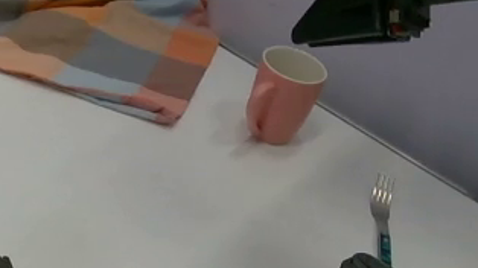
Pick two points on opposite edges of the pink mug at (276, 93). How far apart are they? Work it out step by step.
Actual size: about 7.5 cm
Edge pixels: (253, 86), (312, 106)
Apparent size = sqrt((312 - 253)^2 + (106 - 86)^2) = 62 px
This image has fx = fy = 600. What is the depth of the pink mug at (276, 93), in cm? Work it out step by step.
Distance = focal length * actual size / apparent size = 600 * 7.5 / 62 = 72.6 cm
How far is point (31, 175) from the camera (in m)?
0.602
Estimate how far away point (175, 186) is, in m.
0.646
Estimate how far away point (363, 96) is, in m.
0.877
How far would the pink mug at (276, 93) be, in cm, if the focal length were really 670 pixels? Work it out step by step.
Distance = focal length * actual size / apparent size = 670 * 7.5 / 62 = 81.0 cm
